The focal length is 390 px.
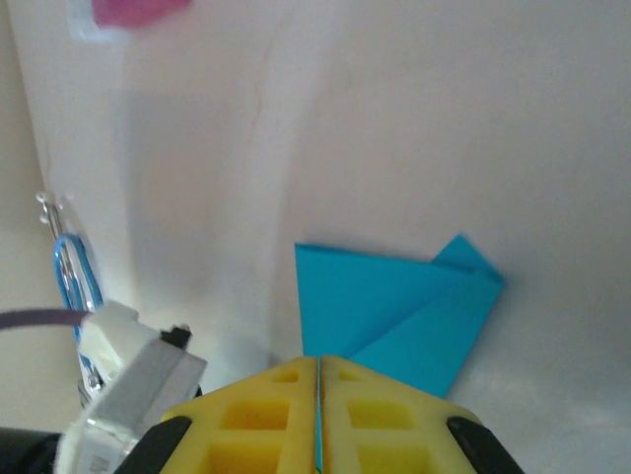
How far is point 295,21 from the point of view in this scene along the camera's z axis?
0.146 m

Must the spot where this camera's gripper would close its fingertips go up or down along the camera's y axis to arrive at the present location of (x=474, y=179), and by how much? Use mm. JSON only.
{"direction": "up", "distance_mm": 50}

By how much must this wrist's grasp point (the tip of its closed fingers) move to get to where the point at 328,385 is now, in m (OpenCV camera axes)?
(0.002, -0.005, -0.019)

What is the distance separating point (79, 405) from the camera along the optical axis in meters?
0.677

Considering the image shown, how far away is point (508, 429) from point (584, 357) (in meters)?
0.033

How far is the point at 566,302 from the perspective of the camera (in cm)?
9.6

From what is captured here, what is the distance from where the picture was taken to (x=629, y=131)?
8.2 cm

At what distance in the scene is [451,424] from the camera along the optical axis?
62mm

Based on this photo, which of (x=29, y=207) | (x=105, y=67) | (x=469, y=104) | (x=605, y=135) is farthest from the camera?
(x=29, y=207)

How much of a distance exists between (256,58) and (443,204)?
0.346 ft

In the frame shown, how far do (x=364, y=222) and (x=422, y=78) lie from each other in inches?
2.00

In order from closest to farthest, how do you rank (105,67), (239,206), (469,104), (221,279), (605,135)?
(605,135) → (469,104) → (239,206) → (221,279) → (105,67)

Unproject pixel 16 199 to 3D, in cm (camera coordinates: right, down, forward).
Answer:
(-45.1, -5.6, 58.1)

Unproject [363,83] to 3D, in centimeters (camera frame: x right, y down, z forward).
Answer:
(1.7, -5.1, 12.9)

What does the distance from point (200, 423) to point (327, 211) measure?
101 mm

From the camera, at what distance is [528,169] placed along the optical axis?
0.097 meters

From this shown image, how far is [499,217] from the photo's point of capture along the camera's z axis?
0.343 feet

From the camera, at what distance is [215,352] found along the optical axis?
24.8cm

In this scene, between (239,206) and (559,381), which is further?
(239,206)

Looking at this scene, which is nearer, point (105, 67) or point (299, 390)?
point (299, 390)

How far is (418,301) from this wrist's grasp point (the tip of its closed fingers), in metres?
0.049

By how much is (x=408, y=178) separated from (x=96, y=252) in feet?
1.333

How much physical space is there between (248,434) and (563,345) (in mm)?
84

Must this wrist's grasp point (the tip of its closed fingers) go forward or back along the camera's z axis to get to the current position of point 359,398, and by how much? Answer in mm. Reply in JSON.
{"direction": "back", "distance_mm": 23}

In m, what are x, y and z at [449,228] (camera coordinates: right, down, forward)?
(0.041, -0.003, 0.116)

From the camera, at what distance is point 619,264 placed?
87mm

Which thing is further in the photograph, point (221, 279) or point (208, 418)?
point (221, 279)
